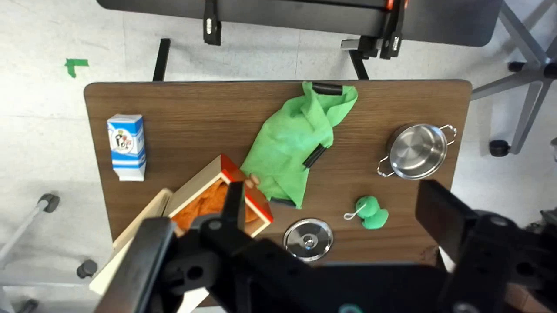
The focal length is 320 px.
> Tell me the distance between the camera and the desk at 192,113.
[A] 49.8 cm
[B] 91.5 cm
A
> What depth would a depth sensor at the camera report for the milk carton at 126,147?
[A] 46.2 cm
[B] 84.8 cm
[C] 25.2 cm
A
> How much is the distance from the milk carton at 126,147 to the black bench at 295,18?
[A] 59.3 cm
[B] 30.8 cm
B
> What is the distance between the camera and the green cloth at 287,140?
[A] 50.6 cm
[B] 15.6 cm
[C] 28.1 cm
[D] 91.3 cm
A
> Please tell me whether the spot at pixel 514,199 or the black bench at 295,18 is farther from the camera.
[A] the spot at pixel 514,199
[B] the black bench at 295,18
A
